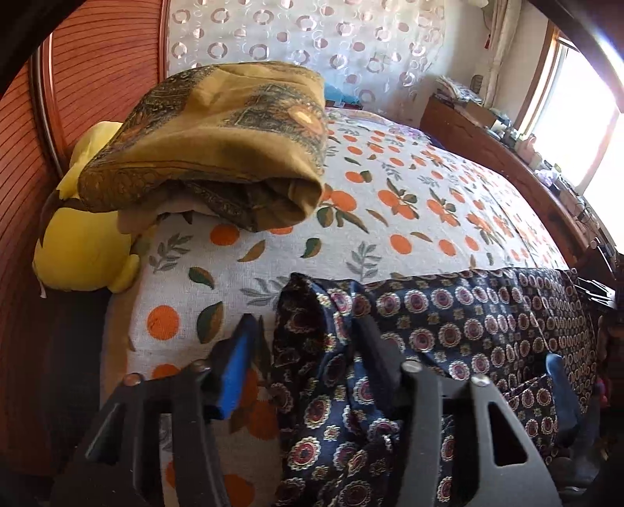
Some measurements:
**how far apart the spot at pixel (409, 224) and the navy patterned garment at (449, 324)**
About 10.0cm.

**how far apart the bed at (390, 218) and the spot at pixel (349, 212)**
About 3.8cm.

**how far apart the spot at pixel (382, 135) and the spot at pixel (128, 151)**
About 33.8cm.

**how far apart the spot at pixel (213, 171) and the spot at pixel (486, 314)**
About 18.9cm.

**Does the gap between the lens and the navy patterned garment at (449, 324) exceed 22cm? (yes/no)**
No.

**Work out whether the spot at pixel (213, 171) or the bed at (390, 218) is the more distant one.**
The bed at (390, 218).

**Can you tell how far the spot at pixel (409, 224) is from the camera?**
About 19.3cm.

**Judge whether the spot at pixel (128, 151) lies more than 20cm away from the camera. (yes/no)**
No.

